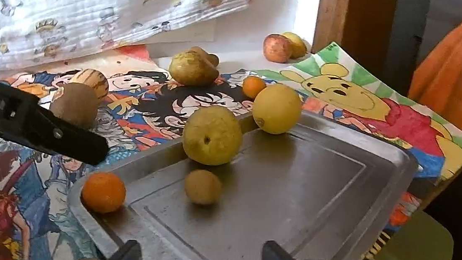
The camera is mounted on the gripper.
<question>If I put my fingers on the left side of the tiny brown fruit at column 203, row 186, from the camera's view, are they between the tiny brown fruit at column 203, row 186 and the lemon at column 276, row 108?</question>
<answer>no</answer>
<question>After turning the image 90 degrees clockwise, is the lemon at column 276, row 108 above or below the tiny brown fruit at column 203, row 186?</question>
<answer>below</answer>
